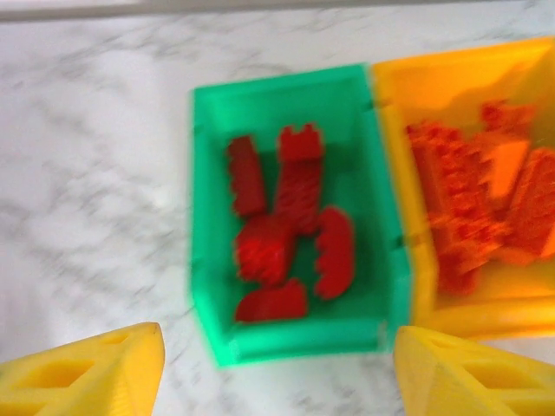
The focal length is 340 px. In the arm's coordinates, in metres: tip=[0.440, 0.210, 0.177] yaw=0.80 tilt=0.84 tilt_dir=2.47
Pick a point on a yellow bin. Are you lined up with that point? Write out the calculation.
Yellow bin: pixel (444, 87)
Where the gripper would land if lowered straight down: (302, 349)
Error right in the image ~ 0.104 m
Error up in the image ~ 0.170 m
Image right, in the arm's axes = (cos(yaw), sin(yaw)) = (cos(0.80), sin(0.80)) = (0.697, 0.717)
Image up, in the arm's axes = (-sin(yaw), cos(yaw)) = (-0.717, 0.697)
Move = error right * image right + error up * image up = 0.104 * (0.697, 0.717) + 0.170 * (-0.717, 0.697) = (-0.049, 0.193) m
Goal = tip + move = (0.440, 0.210) + (-0.049, 0.193) = (0.391, 0.403) m
Distance to move = sqrt((-0.049)**2 + 0.193**2) = 0.199 m
Lined up (within 0.02 m)? 0.199 >= 0.02, so no
